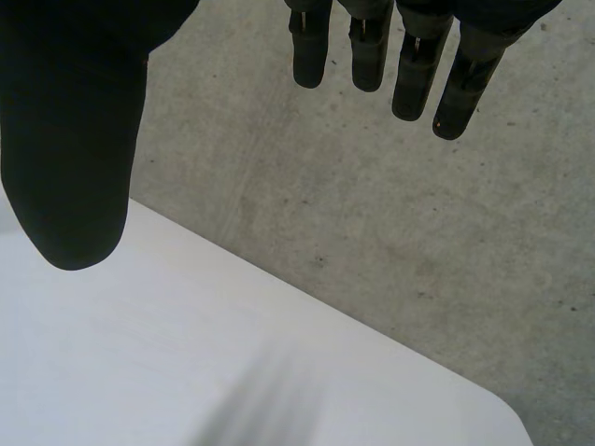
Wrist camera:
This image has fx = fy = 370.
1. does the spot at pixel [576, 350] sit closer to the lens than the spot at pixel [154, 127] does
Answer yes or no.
Yes.
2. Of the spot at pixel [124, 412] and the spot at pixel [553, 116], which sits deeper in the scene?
The spot at pixel [553, 116].
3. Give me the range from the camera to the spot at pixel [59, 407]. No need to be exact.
36 cm.
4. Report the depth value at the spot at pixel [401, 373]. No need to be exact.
63 cm.
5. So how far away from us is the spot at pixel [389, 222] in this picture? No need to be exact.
69 cm.
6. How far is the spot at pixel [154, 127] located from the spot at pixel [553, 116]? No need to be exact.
75 cm.
